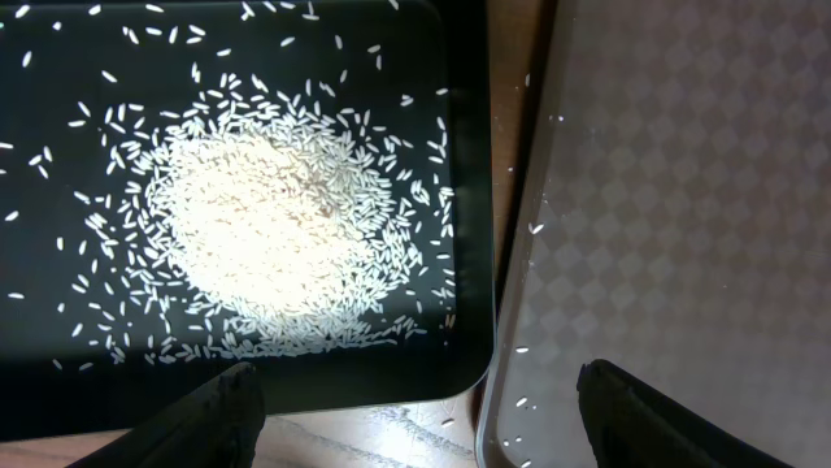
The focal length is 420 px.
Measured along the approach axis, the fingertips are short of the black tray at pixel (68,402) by 6.7 centimetres.
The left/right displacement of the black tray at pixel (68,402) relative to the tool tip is 16.1 centimetres to the left.
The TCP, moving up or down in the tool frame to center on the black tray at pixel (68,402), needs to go 8.1 centimetres down.
